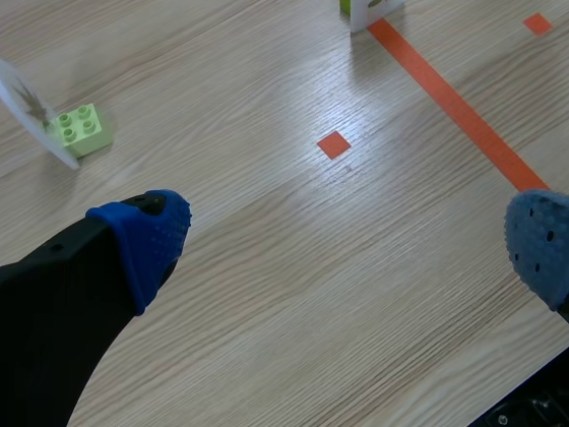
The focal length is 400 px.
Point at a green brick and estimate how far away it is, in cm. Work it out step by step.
Pixel: (85, 134)
Opposite edges: (74, 110), (93, 152)
Size in pixels = sqrt((93 - 74)**2 + (152 - 110)**2) = 46 px
Physical size ~ 3.8 cm
Distance from the camera = focal length * physical size / size in pixels = 400 * 3.8 / 46 = 33.0 cm
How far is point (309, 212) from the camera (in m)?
0.30
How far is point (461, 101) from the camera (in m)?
0.33
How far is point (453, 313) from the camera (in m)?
0.27
